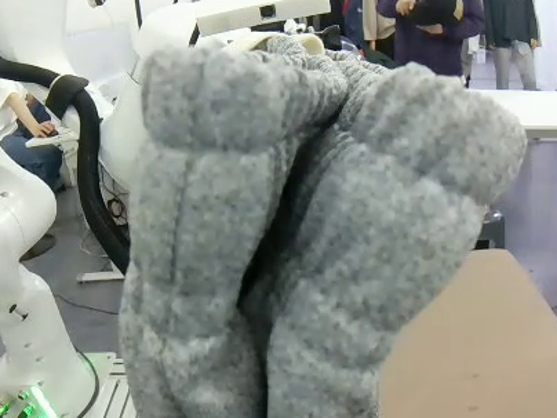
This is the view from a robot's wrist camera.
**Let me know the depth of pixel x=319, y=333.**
0.064 m

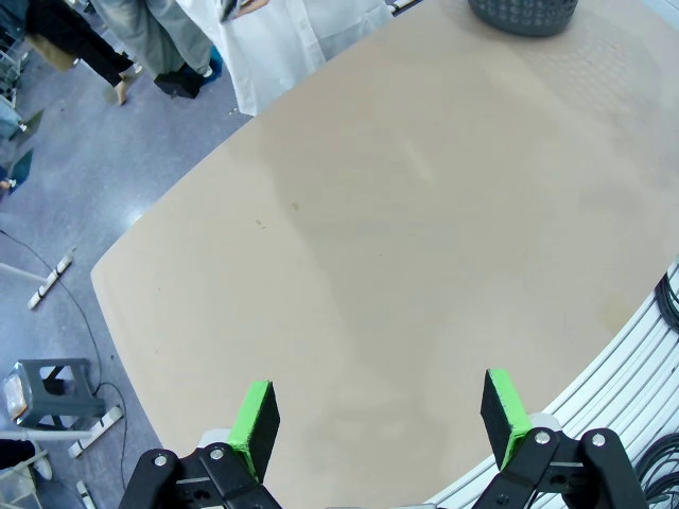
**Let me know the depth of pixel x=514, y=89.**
0.485 m

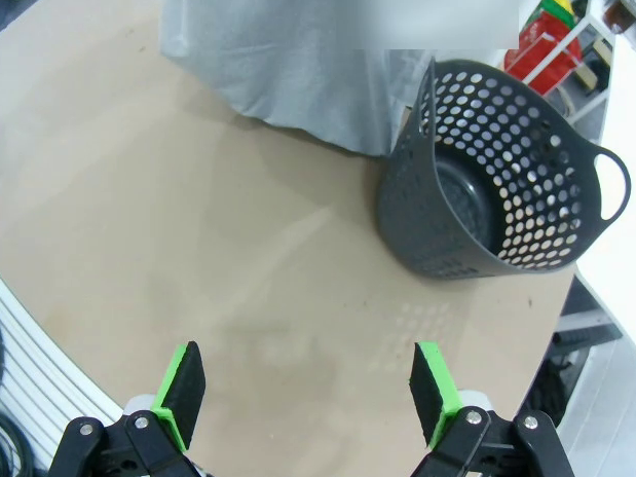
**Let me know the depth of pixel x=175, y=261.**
0.443 m

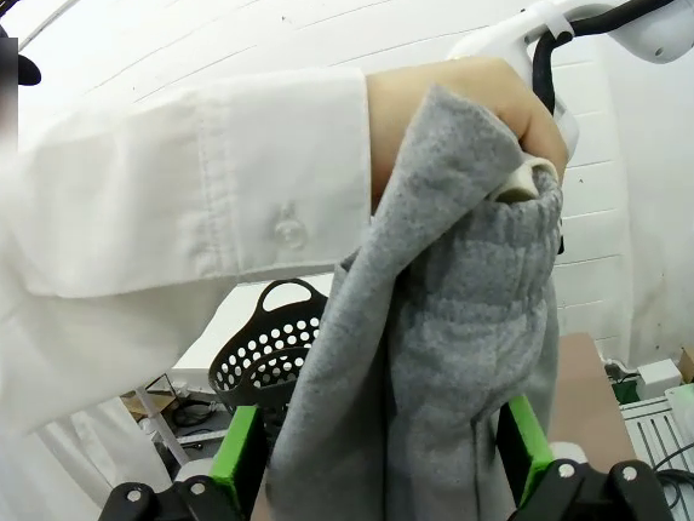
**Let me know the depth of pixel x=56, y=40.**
1.741 m

